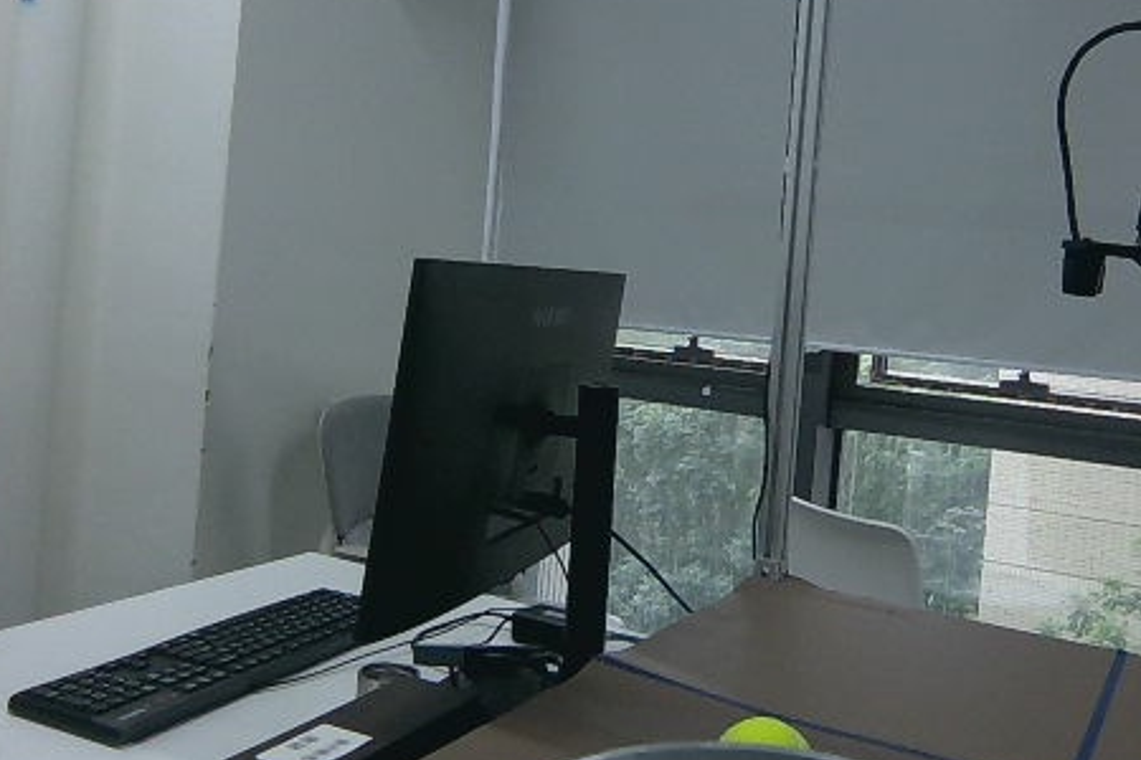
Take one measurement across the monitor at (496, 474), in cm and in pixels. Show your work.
Physical size ≈ 31.1 cm
Edges: (485, 590), (517, 267)
Size in the image = sqrt((517 - 485)^2 + (590 - 267)^2) = 325 px
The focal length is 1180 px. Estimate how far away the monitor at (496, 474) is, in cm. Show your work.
Depth = focal length * physical size / size in the image = 1180 * 31.1 / 325 = 112.9 cm
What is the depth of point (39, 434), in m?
2.26
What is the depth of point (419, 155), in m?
2.68
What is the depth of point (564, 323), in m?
1.23
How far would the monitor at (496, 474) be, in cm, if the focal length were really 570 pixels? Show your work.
Depth = focal length * physical size / size in the image = 570 * 31.1 / 325 = 54.5 cm
